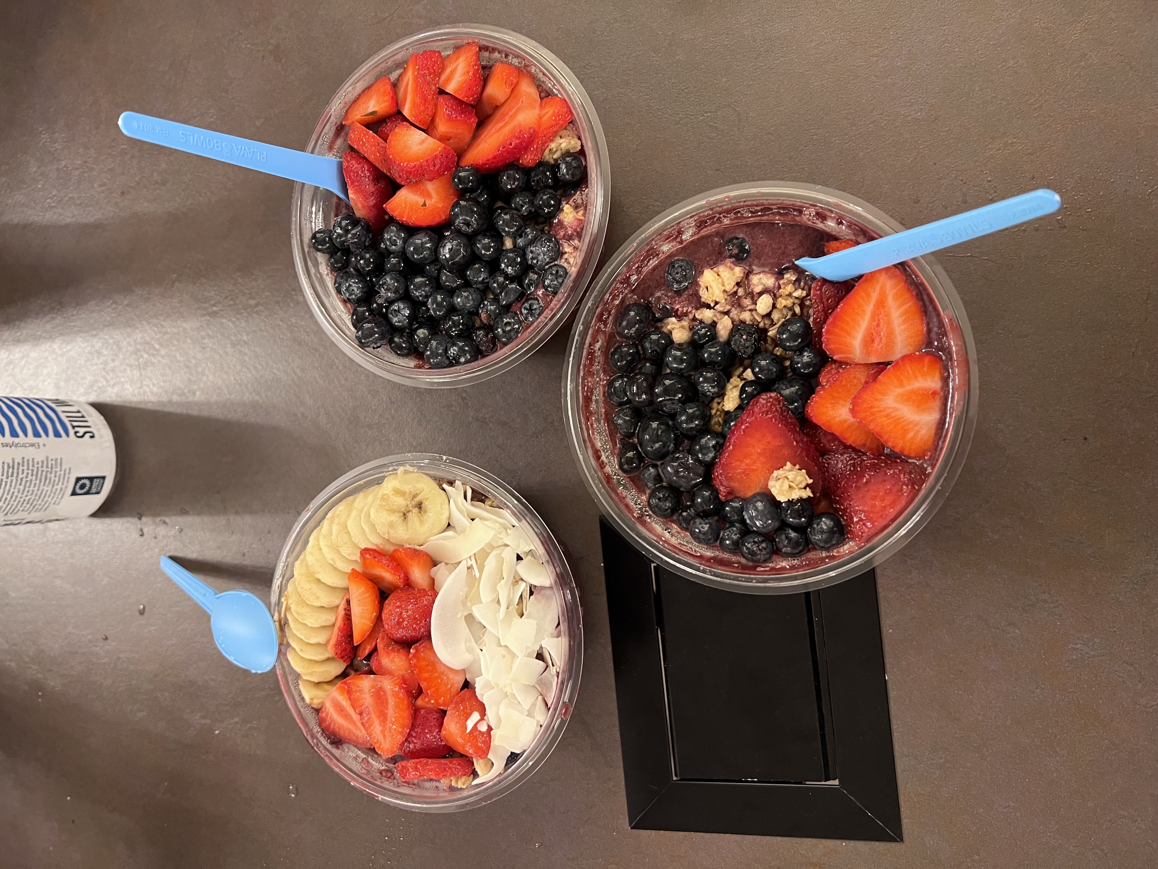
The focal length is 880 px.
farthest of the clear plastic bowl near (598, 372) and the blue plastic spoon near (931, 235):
The clear plastic bowl.
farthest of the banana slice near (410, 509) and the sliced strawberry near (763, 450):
The banana slice.
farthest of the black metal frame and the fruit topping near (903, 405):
The black metal frame.
